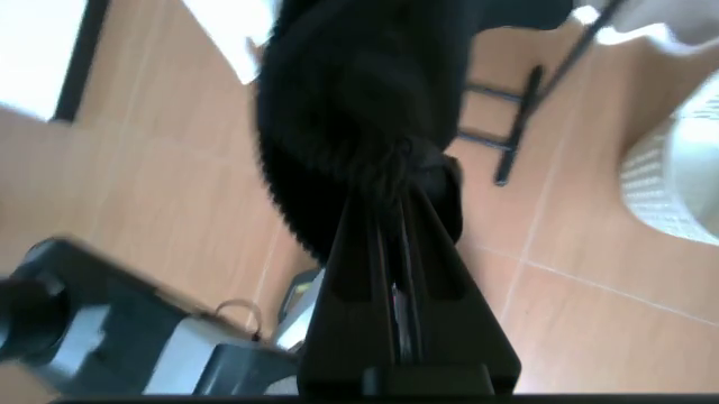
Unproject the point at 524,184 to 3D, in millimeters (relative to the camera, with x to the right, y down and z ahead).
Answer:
(545, -68, 1198)

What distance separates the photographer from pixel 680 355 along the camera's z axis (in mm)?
1094

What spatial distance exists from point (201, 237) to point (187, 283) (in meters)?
0.181

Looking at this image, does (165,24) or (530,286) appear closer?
(530,286)

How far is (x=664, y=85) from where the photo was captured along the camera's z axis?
3.716 ft

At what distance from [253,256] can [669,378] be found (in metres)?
1.407

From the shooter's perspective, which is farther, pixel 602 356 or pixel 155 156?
pixel 155 156

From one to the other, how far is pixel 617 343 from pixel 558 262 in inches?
11.86

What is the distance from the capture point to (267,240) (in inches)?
53.18

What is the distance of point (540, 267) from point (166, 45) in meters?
1.693

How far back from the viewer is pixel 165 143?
1461mm

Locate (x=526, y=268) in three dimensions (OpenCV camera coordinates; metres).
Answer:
(0.543, 0.207, 1.177)

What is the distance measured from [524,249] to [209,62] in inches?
54.94

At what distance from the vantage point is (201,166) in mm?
1426

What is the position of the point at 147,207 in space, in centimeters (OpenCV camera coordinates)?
(-84.2, 0.8, 144.3)

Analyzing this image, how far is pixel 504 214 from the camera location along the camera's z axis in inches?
47.16

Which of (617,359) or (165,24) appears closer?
(617,359)

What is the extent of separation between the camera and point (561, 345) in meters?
1.148

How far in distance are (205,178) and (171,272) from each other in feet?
1.249

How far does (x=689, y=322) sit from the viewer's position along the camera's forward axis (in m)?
1.089

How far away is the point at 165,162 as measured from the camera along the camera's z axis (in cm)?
145.6
